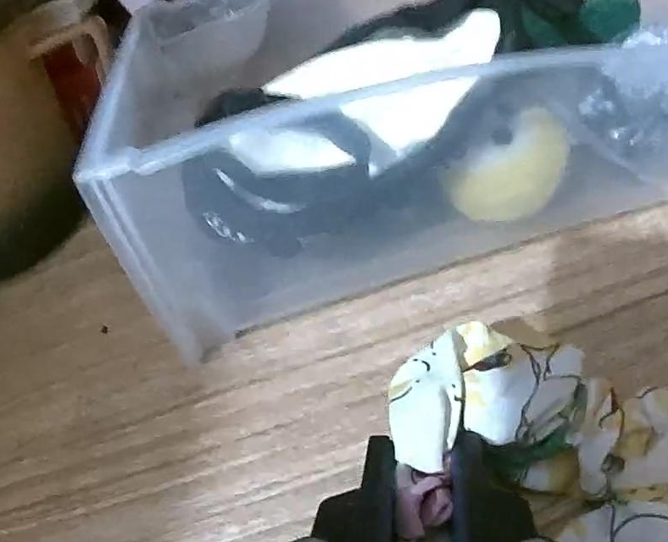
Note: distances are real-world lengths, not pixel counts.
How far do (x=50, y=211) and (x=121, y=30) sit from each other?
0.115 meters

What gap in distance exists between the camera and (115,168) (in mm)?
111

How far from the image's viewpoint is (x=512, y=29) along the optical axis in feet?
0.471

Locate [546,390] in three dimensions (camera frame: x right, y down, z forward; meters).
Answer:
(0.048, 0.027, 0.108)

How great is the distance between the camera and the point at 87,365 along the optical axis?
17.1 cm

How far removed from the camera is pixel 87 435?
149mm

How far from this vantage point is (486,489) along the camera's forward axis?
0.293 feet

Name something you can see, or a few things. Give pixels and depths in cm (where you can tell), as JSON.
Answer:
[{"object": "floral scrunchie", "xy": [595, 452], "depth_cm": 10.4}, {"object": "clear plastic bin", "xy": [290, 249]}, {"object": "wooden table", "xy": [27, 494], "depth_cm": 13.7}]

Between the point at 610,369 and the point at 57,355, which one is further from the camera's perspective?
the point at 57,355

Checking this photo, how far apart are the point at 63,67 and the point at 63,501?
21.3 centimetres

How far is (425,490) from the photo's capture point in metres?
0.102

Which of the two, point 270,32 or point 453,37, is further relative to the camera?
point 270,32

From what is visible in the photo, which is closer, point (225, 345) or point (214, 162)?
point (214, 162)

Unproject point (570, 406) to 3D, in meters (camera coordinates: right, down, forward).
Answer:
(0.053, 0.031, 0.107)

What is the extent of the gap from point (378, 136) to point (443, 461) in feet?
0.261

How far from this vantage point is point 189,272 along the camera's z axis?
14.1cm

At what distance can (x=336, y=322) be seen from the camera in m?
0.163

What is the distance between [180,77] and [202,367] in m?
0.162
